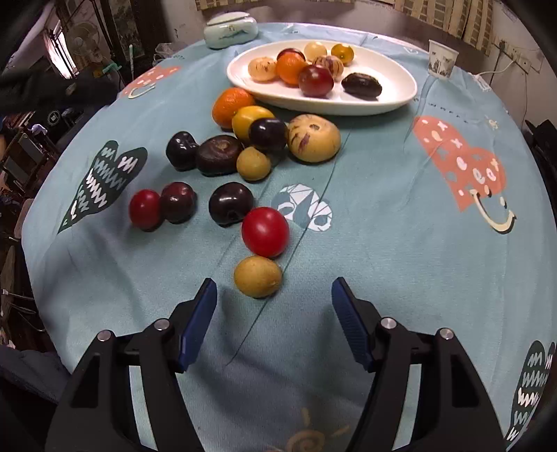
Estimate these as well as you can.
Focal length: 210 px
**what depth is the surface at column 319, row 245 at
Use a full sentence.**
The z-distance from the camera to the surface at column 319, row 245 is 0.142 metres.

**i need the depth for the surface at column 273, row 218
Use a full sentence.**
The estimated depth of the surface at column 273, row 218 from the camera is 0.128 metres.

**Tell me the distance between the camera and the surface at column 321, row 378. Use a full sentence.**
In camera coordinates, the surface at column 321, row 378 has a depth of 0.102 metres.

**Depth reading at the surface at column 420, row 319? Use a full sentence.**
The z-distance from the camera to the surface at column 420, row 319 is 0.110 metres.

